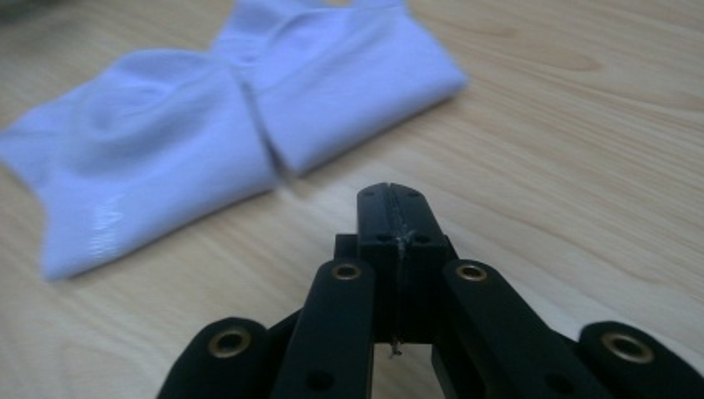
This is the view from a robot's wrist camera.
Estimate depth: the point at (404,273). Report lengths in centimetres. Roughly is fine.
8cm

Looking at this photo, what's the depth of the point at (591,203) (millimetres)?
137mm

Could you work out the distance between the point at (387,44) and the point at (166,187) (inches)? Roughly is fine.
4in

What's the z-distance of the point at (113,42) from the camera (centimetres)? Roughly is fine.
19cm

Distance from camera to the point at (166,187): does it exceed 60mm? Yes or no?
yes

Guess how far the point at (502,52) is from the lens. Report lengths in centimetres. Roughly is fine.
18cm

